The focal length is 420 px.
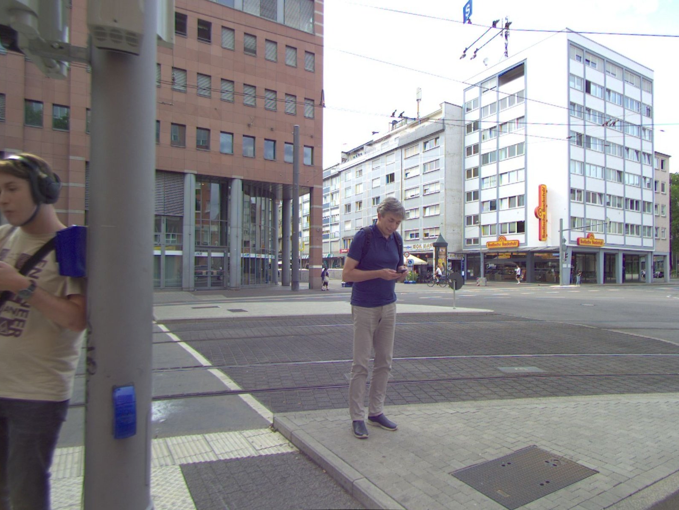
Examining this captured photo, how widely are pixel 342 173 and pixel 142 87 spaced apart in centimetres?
7419

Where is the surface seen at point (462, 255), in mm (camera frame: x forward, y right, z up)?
(53583, 16038, -58)

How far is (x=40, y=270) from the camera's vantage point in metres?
1.79

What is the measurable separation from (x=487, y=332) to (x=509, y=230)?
1616 inches

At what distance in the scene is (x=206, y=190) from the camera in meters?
30.6

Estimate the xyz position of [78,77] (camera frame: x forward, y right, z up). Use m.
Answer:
(1.68, -1.02, 0.67)

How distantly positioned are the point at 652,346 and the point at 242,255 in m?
24.1

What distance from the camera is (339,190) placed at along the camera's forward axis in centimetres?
7570

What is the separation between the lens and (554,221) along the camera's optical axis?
41.9 meters

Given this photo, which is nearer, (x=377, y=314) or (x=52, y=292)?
(x=52, y=292)

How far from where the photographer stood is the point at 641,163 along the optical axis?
48.8 metres

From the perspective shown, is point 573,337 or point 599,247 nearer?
point 573,337

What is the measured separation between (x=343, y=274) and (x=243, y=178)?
2540 centimetres

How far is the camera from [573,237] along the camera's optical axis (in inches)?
1640

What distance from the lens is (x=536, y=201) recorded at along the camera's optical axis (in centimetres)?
4257

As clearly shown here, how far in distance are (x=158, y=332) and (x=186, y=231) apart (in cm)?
1674

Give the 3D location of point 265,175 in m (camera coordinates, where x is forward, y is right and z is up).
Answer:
(27.58, -4.77, 5.00)

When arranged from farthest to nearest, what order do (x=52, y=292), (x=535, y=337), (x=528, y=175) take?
(x=528, y=175)
(x=535, y=337)
(x=52, y=292)

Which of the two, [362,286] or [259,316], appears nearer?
[362,286]

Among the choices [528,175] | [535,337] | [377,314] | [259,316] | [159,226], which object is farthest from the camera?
[528,175]

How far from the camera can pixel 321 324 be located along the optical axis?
1081cm

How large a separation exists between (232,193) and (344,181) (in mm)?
48846

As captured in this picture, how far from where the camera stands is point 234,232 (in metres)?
26.5
